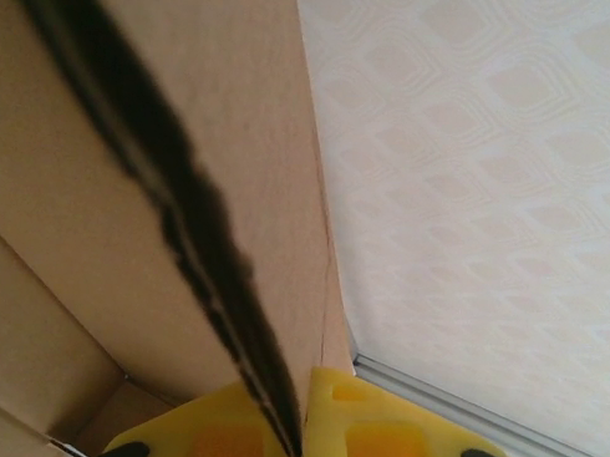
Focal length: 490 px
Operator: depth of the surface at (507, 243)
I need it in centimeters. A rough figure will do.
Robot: 36 cm
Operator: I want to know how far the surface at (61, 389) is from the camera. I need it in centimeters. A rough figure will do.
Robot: 24 cm
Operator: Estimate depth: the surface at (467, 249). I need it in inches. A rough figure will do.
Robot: 15 in
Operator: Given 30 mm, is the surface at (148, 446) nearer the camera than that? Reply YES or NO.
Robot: NO
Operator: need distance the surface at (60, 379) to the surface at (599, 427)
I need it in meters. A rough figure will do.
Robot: 0.57 m
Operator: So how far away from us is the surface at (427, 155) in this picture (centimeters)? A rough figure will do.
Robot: 32 cm
